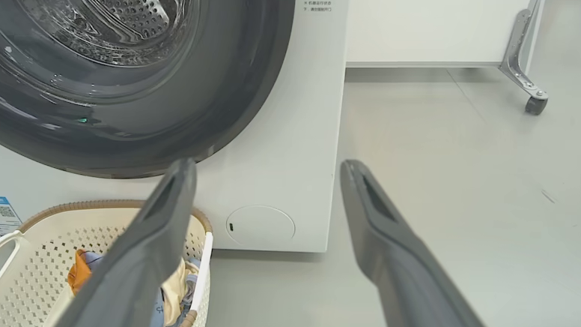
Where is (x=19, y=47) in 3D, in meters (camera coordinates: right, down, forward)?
(-0.326, -0.141, 0.406)

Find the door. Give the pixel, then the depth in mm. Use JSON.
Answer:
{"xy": [239, 55], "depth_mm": 361}

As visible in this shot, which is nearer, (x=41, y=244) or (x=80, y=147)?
(x=80, y=147)

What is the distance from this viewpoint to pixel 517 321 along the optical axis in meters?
0.560

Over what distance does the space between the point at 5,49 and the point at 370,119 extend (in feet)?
2.656

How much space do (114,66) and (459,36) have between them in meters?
0.949

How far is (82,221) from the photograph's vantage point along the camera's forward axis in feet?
1.732

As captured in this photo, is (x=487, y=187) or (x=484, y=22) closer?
(x=487, y=187)

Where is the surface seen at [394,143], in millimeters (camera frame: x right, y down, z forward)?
(247, -50, 911)

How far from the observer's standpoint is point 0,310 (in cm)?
42.7

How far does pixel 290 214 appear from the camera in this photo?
0.550 m

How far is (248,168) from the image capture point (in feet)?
1.620

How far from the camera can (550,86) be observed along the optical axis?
115.3cm

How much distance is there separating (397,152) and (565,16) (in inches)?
54.67

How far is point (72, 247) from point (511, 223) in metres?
0.773

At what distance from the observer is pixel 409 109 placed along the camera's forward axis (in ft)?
3.390

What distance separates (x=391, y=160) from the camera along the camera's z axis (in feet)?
2.817
